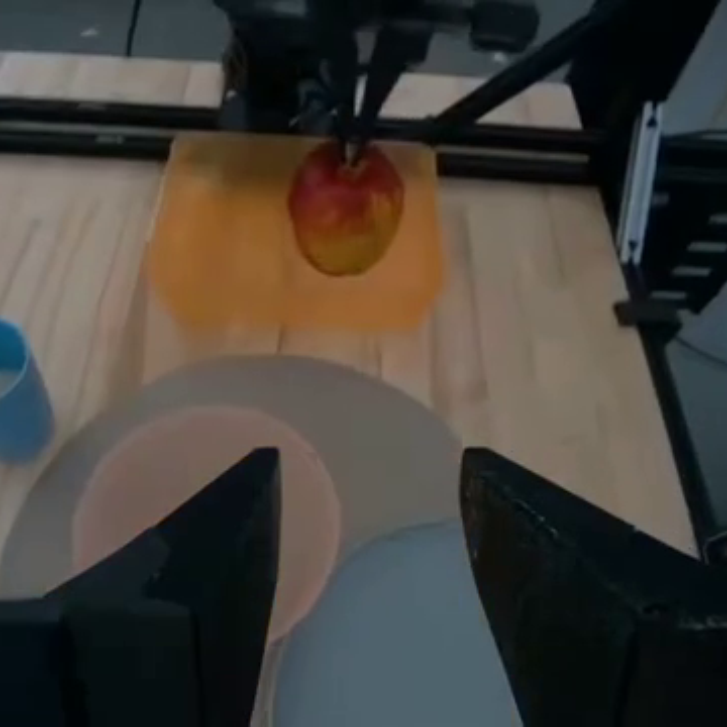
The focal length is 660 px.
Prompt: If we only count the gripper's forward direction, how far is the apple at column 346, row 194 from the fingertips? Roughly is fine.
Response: about 14 in

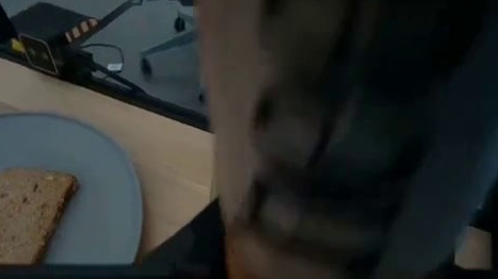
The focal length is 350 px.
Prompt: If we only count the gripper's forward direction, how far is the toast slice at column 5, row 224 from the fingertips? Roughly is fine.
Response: about 5 in

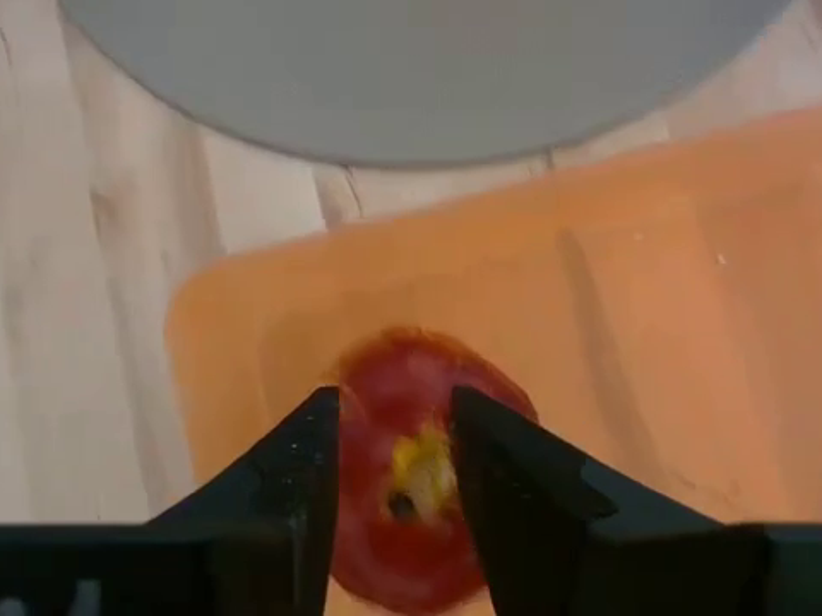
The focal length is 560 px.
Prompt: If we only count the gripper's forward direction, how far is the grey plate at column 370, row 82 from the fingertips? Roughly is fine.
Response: about 6 in

